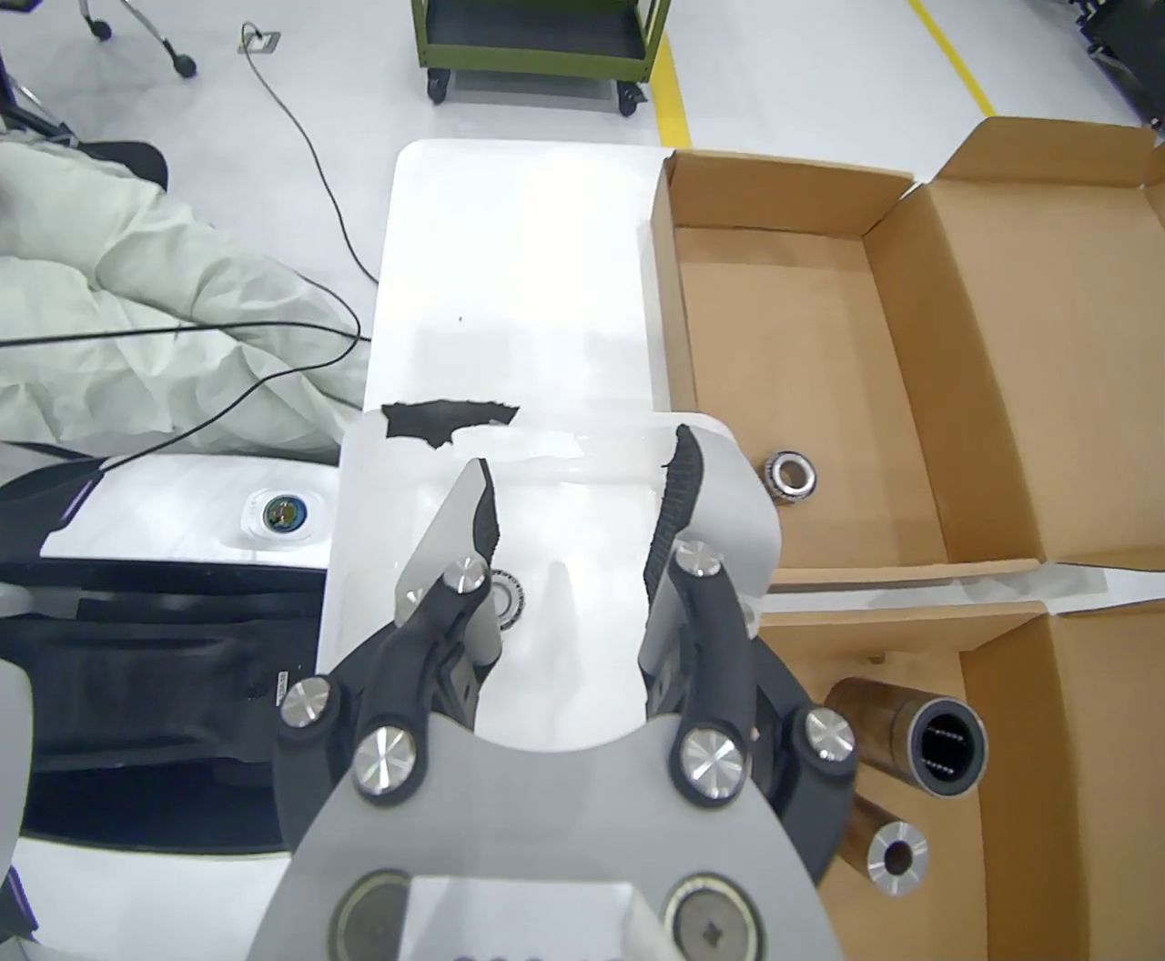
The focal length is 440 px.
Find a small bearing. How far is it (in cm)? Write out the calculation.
Position in the image: (790, 479)
Opposite edges: (777, 452), (801, 500)
Apparent size = √((801 - 777)² + (500 - 452)²) = 54 px
Real size ≈ 3.6 cm
Depth = focal length × real size / apparent size = 440 × 3.6 / 54 = 29.3 cm
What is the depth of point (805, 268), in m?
0.37
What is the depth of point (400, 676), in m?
0.07
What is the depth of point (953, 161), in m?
0.31
